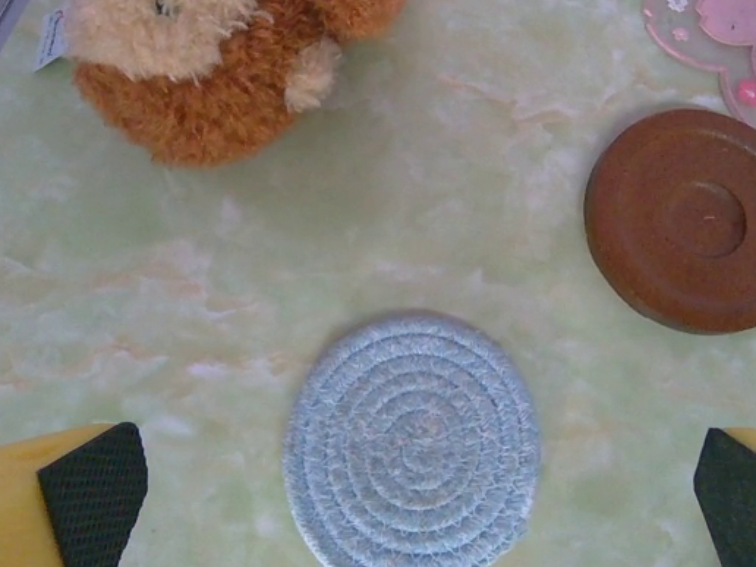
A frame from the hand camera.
Counting everything to the gripper's right as seen by the camera, is the brown plush at pixel (x=236, y=5) one of the things counted? Answer: no
Which way should I slide the crop box to centre the brown plush at pixel (x=236, y=5), left or right? Answer: left
